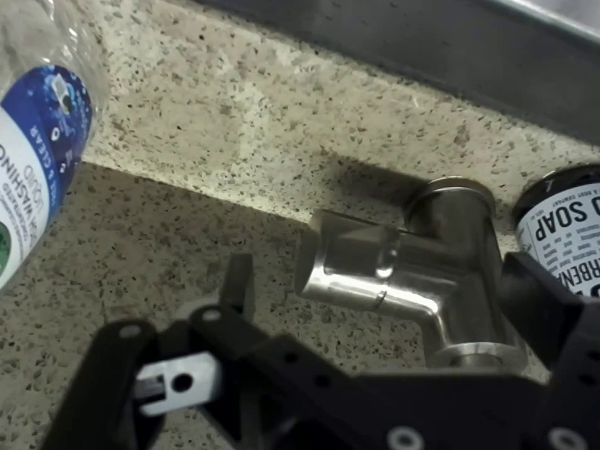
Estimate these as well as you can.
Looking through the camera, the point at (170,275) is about twenty-six centimetres away.
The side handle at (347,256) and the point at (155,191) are fourteen centimetres apart.
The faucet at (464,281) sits twenty-four centimetres from the camera.
